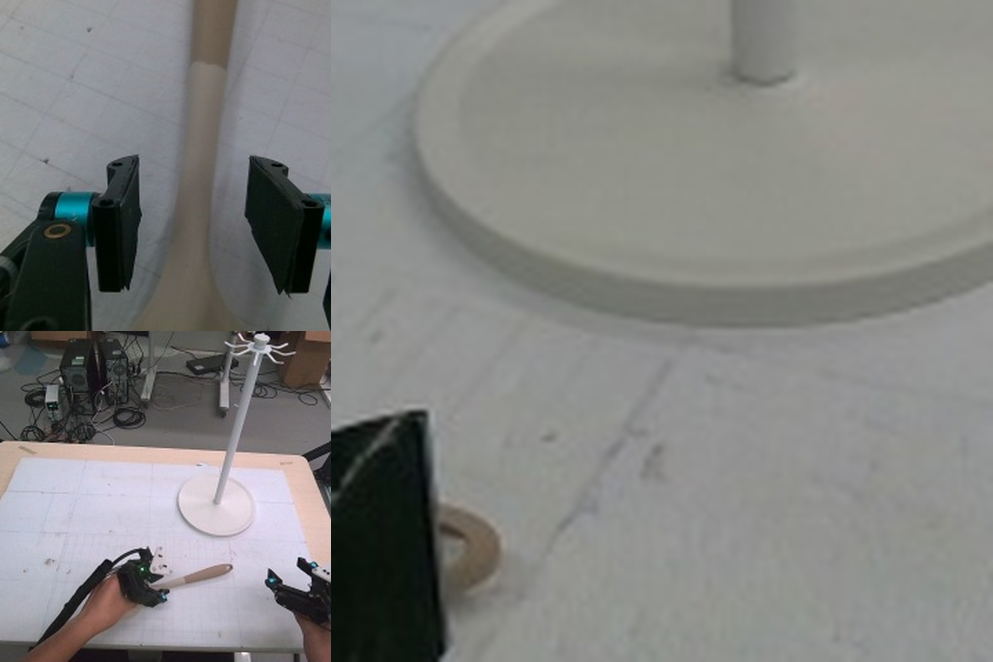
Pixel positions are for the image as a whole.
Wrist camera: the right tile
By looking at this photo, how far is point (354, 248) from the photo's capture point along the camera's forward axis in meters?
0.304

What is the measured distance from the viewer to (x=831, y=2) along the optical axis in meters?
0.367

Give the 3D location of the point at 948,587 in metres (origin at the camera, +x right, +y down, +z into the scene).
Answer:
(0.054, 0.048, 0.202)

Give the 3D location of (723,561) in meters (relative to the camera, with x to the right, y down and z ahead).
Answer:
(0.012, 0.045, 0.212)

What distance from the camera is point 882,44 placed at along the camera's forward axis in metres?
0.343

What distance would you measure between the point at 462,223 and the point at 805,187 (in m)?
0.089

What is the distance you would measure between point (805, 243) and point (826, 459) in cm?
6.2

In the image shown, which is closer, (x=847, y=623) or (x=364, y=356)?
(x=847, y=623)

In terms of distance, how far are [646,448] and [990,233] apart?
10.0 cm

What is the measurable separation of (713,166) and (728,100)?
1.36 inches

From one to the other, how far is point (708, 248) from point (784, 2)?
88 mm

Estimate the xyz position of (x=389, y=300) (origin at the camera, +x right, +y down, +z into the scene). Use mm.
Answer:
(-67, -7, 285)

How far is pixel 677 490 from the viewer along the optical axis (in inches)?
8.92

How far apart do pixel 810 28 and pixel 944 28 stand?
4.1cm

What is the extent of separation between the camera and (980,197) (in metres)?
0.278

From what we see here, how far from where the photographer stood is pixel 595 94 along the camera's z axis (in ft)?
1.092

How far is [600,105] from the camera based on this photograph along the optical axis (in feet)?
1.080

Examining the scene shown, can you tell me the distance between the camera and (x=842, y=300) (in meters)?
0.260

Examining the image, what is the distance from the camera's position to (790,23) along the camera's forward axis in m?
0.323
